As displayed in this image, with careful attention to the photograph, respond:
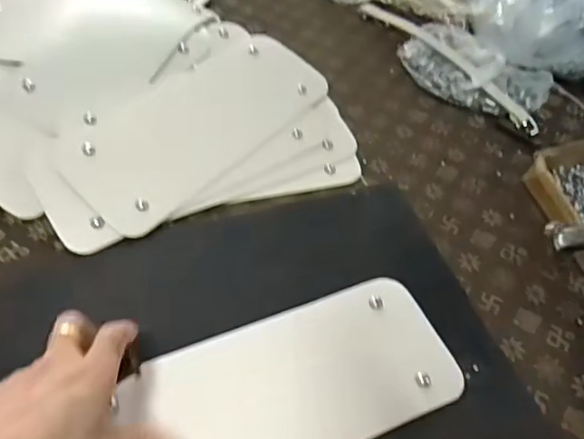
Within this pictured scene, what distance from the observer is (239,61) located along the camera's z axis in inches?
25.58

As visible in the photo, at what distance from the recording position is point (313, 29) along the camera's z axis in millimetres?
778

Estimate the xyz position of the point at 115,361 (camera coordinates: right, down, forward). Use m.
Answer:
(-0.115, 0.092, 0.364)

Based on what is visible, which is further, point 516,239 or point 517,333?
point 516,239

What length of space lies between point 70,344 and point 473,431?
1.000 feet

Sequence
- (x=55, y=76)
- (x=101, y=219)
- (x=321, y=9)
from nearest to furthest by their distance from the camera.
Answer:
(x=101, y=219) → (x=55, y=76) → (x=321, y=9)

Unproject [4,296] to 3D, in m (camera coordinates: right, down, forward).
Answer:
(-0.247, 0.066, 0.482)

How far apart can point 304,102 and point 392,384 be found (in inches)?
12.82

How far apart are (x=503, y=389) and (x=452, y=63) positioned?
0.409m

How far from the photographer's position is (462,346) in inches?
18.93

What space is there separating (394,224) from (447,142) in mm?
149

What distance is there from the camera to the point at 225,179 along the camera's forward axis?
577 mm

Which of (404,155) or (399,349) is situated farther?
(404,155)

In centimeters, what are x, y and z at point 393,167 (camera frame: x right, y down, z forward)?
(11.1, -5.7, 61.5)

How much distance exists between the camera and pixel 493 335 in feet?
1.619

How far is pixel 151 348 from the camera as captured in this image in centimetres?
46.1

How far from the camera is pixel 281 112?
623mm

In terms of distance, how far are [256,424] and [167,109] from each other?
1.114 feet

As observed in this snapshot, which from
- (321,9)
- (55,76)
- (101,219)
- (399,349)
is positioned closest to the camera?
(399,349)

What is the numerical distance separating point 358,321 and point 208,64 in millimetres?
345

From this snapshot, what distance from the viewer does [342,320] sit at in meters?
0.489

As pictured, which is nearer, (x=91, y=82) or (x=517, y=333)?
(x=517, y=333)

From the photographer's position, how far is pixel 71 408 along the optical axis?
0.320 meters
